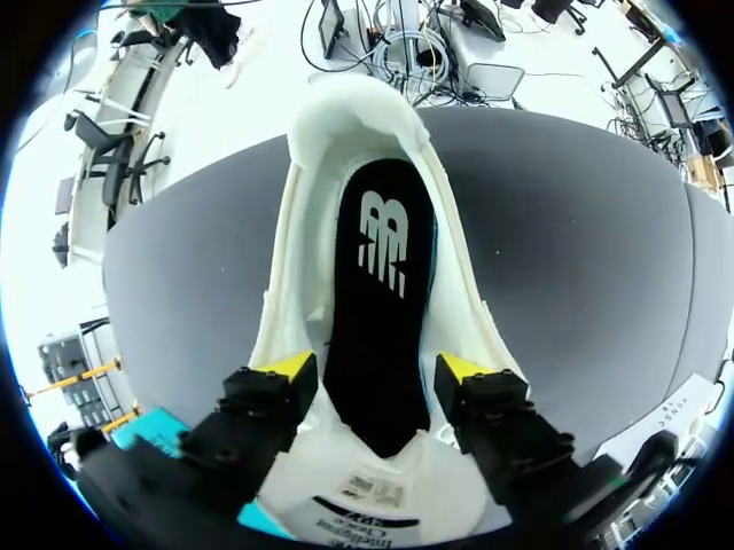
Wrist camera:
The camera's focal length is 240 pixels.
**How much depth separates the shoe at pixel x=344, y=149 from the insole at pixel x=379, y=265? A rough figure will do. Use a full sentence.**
The depth of the insole at pixel x=379, y=265 exceeds that of the shoe at pixel x=344, y=149 by 3 centimeters.

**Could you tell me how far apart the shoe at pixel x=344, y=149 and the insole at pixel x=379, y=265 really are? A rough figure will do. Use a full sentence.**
The direct distance between the shoe at pixel x=344, y=149 and the insole at pixel x=379, y=265 works out to 7 centimeters.

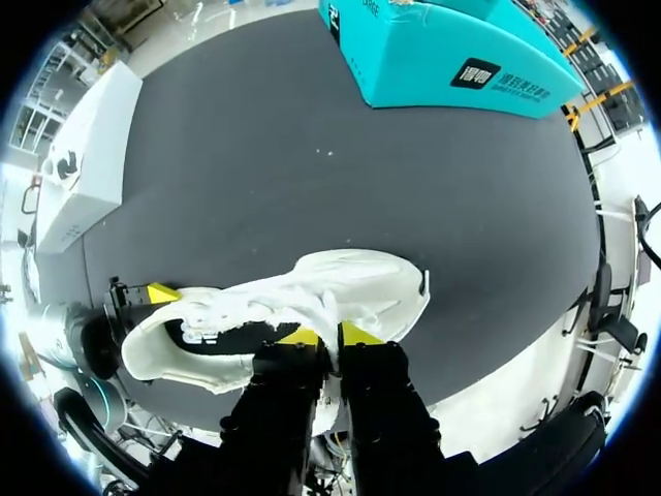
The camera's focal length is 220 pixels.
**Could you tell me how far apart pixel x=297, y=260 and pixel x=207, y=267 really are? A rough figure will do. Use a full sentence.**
The direct distance between pixel x=297, y=260 and pixel x=207, y=267 works out to 11 centimeters.

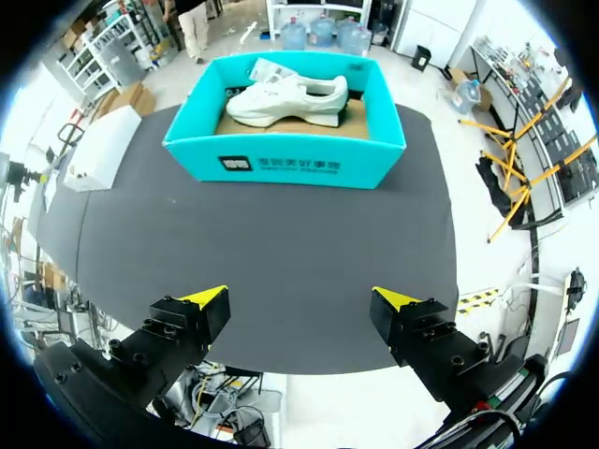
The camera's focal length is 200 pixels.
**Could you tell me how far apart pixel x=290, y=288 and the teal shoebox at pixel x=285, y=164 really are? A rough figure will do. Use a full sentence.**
The direct distance between pixel x=290, y=288 and the teal shoebox at pixel x=285, y=164 works out to 23 centimeters.

